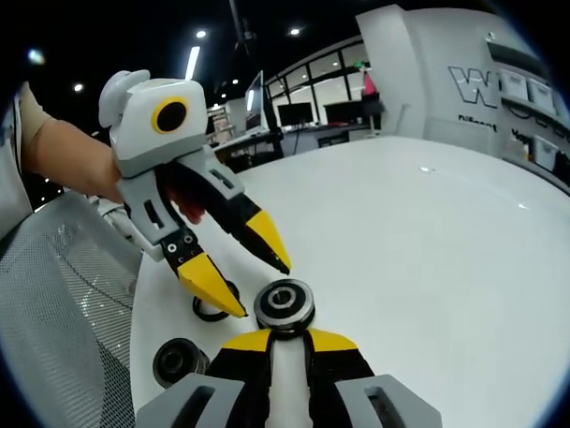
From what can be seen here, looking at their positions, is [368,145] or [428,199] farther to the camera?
[368,145]

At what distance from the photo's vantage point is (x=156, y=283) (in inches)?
7.59

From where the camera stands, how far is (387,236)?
191mm

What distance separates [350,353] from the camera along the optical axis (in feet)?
0.222

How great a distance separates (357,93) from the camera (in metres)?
2.673

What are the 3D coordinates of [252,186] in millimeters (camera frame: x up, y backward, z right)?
(61, -438, -73)

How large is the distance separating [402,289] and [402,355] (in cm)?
5.7

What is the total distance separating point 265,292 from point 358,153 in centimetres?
56.6

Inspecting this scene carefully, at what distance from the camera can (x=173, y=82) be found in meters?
0.087

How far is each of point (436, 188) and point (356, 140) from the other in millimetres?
1995

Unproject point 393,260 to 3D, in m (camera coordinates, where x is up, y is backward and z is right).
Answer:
(-0.041, -0.159, 0.100)

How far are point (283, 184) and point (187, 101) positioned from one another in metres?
0.311

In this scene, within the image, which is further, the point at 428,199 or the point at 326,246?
the point at 428,199

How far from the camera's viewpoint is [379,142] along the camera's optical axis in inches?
28.87

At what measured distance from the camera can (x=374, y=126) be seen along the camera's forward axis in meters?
1.988

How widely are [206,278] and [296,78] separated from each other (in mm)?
4540

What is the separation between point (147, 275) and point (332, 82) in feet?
12.594

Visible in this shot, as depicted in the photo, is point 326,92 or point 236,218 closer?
point 236,218

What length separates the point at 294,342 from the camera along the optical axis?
0.111 m

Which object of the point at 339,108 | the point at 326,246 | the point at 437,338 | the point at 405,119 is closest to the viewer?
the point at 437,338

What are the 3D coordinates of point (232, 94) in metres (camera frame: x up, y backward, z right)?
(2.929, -4.053, -1.270)

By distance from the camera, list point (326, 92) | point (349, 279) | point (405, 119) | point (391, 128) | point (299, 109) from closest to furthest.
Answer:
point (349, 279)
point (405, 119)
point (391, 128)
point (299, 109)
point (326, 92)

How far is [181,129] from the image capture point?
4.38 inches
